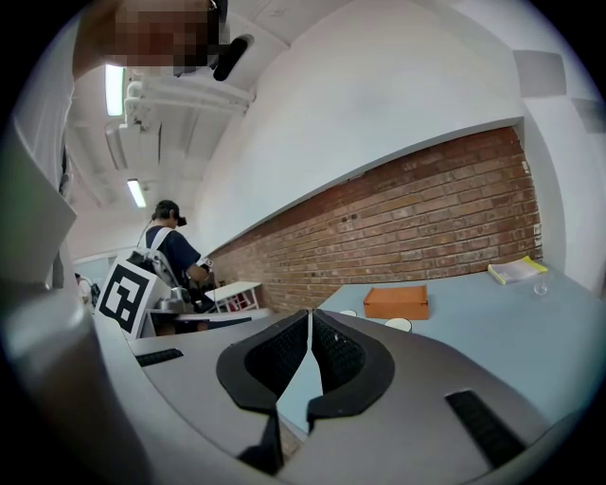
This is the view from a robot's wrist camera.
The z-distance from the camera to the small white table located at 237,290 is 1.6 m.
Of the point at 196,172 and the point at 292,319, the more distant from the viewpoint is the point at 196,172.
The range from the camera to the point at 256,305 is 1.7 m.
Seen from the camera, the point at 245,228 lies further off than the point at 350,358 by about 1.5 m.
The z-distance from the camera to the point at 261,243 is 1.6 m.
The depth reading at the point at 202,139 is 1.7 m.
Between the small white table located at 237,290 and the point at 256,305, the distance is 0.3 m.
